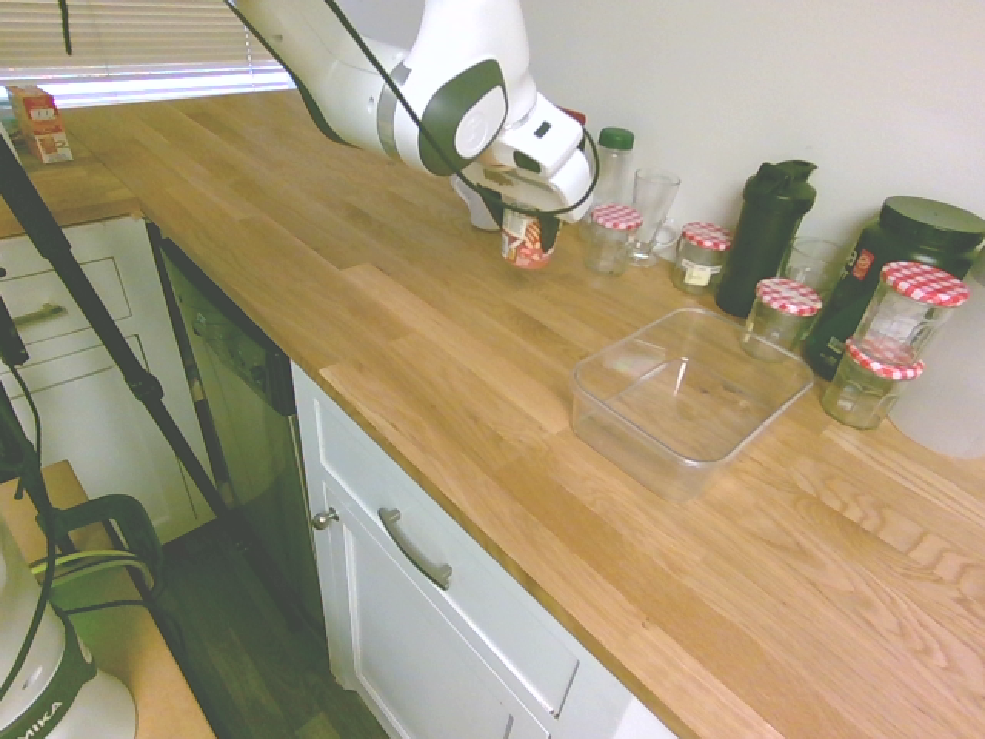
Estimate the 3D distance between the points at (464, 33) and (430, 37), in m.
0.028
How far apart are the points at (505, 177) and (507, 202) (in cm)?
9.5
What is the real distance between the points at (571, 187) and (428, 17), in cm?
21.2
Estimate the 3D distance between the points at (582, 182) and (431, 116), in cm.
20.5
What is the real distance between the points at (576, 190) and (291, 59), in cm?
29.4
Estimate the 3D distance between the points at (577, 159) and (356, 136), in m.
0.223
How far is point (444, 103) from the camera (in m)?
0.486
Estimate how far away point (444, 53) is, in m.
0.488
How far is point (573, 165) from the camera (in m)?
0.616
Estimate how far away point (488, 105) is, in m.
0.513
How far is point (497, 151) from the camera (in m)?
0.610
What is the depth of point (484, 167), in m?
0.693
